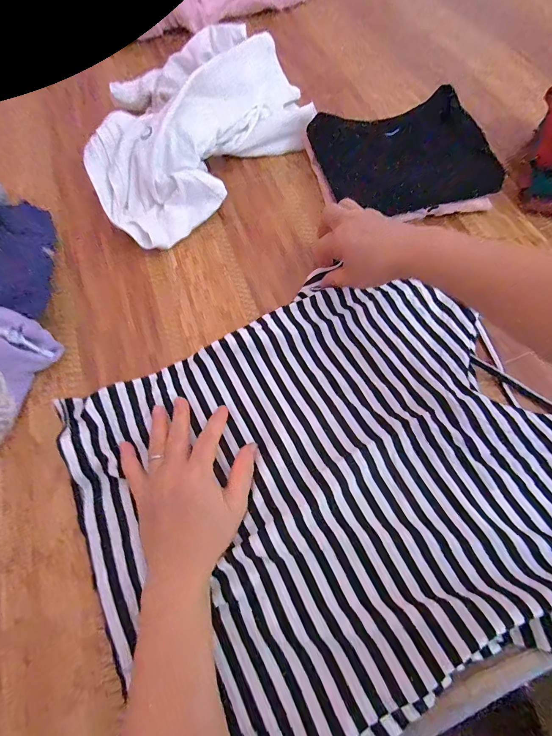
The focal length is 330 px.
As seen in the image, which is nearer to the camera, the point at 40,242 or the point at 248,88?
the point at 40,242

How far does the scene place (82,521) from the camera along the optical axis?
0.967 feet

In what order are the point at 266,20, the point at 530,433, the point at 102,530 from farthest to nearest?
the point at 266,20
the point at 530,433
the point at 102,530

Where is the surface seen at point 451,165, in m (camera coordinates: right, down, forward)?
(0.233, -0.269, 0.440)

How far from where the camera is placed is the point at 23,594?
0.282 meters

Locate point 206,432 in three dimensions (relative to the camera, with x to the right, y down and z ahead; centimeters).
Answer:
(-6.5, 6.1, 31.4)

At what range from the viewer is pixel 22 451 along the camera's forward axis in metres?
0.333

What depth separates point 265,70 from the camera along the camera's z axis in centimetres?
50.1

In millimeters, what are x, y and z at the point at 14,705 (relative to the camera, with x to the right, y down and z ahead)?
(-199, 257, 255)

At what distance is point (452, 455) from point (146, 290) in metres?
0.389

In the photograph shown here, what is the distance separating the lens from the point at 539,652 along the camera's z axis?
251mm

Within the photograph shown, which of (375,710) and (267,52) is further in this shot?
(267,52)

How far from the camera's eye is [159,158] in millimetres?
414

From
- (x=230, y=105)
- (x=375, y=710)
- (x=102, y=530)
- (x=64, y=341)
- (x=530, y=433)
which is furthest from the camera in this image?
(x=230, y=105)

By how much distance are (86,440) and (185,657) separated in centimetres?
19.3

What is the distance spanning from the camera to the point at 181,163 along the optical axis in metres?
0.422

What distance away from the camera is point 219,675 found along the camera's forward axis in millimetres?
254

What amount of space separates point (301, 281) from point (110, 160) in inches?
11.22

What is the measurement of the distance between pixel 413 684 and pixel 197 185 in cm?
53.6

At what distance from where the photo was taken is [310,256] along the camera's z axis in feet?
1.375

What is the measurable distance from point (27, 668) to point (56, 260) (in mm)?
414

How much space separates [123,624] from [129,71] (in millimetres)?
848

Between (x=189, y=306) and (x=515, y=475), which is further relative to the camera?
(x=189, y=306)
